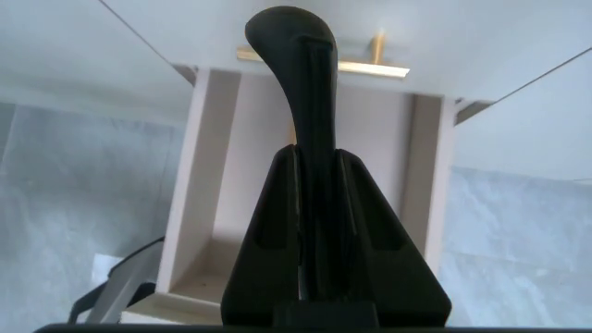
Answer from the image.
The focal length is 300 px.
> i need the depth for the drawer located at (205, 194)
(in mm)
493 mm.
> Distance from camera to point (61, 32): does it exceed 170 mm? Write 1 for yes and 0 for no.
1
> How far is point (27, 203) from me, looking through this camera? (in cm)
107.0 cm.
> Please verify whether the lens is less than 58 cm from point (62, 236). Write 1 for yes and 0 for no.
0
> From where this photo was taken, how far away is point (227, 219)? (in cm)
55.6 cm.
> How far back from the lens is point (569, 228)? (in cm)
86.7 cm.
